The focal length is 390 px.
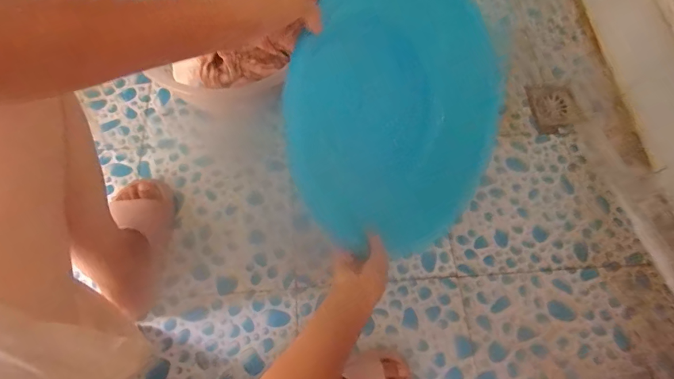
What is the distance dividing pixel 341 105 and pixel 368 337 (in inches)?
17.10

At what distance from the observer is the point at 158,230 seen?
0.705 m

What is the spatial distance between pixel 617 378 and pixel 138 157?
0.975 meters

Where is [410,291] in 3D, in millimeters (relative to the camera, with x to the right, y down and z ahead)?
(136, 190, 717)

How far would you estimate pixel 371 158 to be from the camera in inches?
30.06

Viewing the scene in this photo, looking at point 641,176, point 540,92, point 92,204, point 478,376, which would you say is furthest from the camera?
point 540,92

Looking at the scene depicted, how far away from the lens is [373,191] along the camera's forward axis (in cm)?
76.2

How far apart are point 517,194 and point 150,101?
80.8cm

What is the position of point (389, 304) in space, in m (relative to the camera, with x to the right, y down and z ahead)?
(0.096, 0.210, 0.706)

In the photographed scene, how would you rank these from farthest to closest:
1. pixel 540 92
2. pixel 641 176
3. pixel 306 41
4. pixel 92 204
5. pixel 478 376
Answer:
pixel 540 92
pixel 641 176
pixel 306 41
pixel 478 376
pixel 92 204

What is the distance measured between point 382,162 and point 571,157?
1.405ft

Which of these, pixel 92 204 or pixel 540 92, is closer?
pixel 92 204

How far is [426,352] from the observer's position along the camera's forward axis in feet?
2.219

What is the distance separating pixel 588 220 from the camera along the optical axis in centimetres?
77.4

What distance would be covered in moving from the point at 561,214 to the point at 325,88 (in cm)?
54.2

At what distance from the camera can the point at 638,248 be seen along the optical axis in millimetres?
759

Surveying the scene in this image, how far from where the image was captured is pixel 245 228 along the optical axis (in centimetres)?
74.8

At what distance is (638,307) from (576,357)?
0.163 metres

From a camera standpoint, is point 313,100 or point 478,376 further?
point 313,100

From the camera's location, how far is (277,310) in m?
0.692

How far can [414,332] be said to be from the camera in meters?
0.690

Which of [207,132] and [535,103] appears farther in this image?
[535,103]

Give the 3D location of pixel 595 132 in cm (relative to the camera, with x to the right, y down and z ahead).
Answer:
(58.2, -12.9, 86.7)
